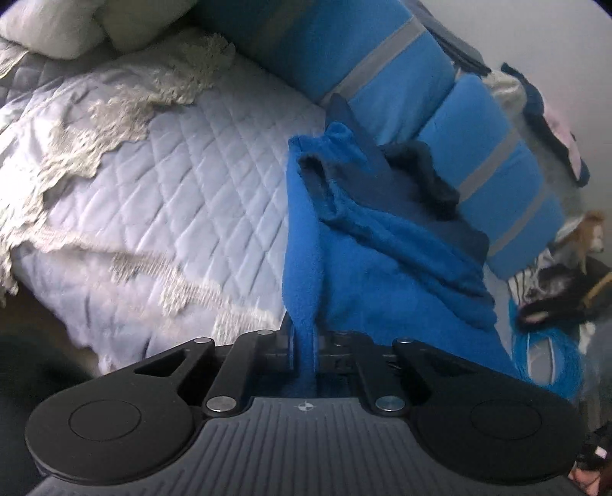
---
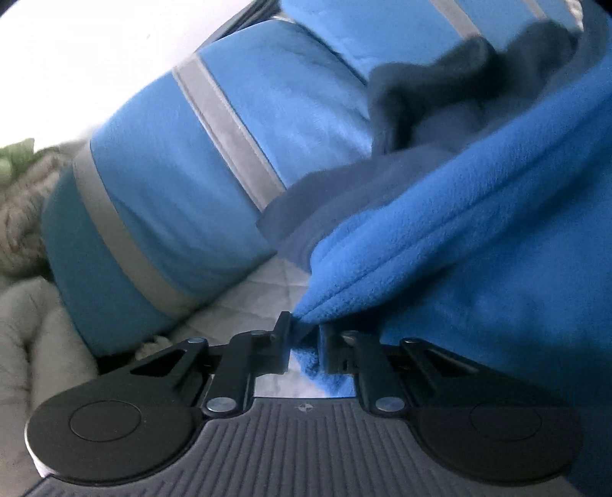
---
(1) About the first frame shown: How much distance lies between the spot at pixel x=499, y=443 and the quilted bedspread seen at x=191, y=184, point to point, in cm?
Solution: about 30.6 cm
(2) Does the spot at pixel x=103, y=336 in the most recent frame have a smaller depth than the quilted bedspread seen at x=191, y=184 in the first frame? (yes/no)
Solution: no
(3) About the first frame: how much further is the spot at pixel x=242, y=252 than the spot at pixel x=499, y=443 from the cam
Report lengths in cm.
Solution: about 23.3 cm
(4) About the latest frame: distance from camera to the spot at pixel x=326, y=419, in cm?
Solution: about 5.6 cm
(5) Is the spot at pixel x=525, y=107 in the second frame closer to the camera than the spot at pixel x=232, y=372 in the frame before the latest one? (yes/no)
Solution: no
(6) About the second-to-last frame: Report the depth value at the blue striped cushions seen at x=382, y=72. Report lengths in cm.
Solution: about 48.1 cm
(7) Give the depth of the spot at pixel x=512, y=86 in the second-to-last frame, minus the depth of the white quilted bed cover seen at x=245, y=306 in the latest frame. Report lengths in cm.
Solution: 19.0 cm
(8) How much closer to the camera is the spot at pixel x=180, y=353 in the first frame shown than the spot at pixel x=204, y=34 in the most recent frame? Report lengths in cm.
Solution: 44.0 cm
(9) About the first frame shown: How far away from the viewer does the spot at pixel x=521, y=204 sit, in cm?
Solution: about 61.6 cm
